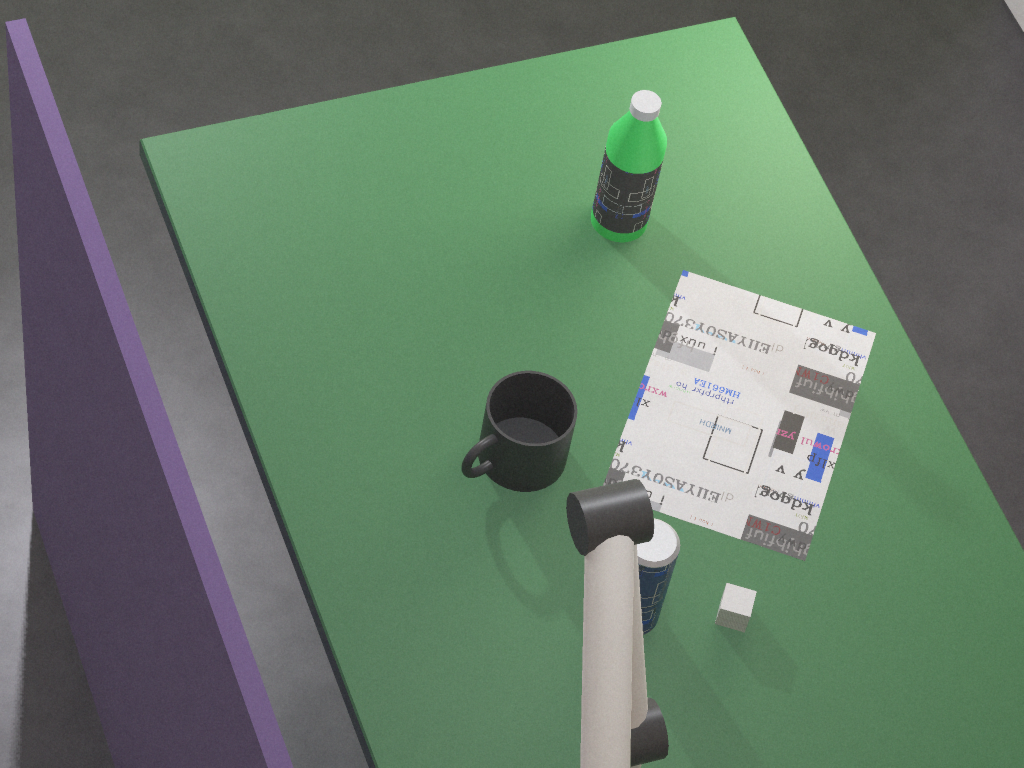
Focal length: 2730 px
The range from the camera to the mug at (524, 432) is 2.7 metres.
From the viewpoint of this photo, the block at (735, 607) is 2.6 metres away.
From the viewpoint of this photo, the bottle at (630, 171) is 2.8 metres away.
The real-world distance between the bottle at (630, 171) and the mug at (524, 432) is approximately 0.3 metres.
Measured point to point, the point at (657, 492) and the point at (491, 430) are 0.2 metres apart.
